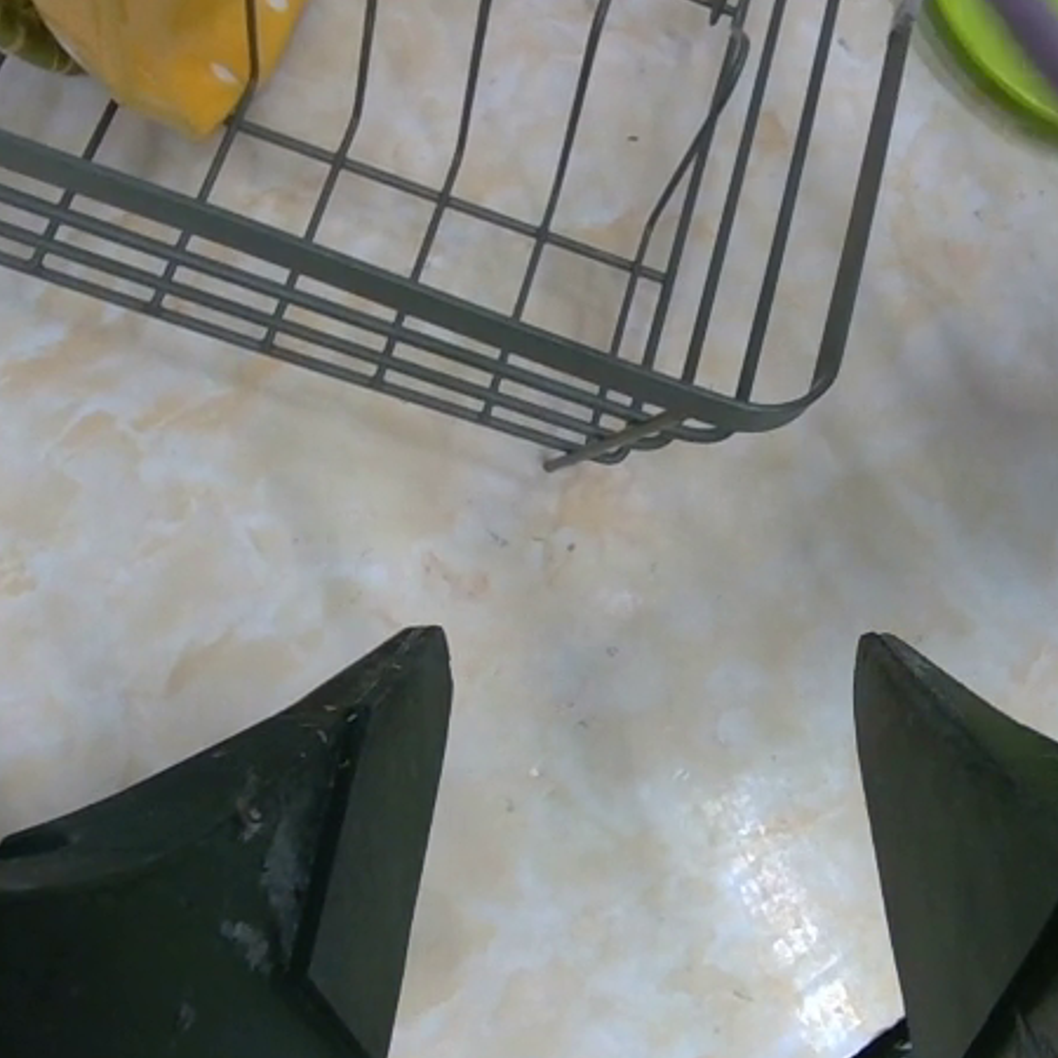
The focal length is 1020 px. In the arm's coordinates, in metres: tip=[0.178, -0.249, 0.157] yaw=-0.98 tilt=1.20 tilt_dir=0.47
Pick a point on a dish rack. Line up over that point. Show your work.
Dish rack: pixel (610, 370)
Where the gripper would land: (485, 754)
Error right in the picture: about 0.002 m
Error up in the picture: about 0.061 m
Picture right, in the arm's axes = (cos(yaw), sin(yaw)) = (cos(-0.98), sin(-0.98)) = (0.557, -0.830)
Picture up, in the arm's axes = (-sin(yaw), cos(yaw)) = (0.830, 0.557)
Move = error right * picture right + error up * picture up = 0.002 * (0.557, -0.830) + 0.061 * (0.830, 0.557) = (0.052, 0.032) m
Target = tip + move = (0.178, -0.249) + (0.052, 0.032) = (0.230, -0.217) m
Length of the move = sqrt(0.052^2 + 0.032^2) = 0.061 m
Lined up already (within 0.02 m)? 0.061 >= 0.02, so no
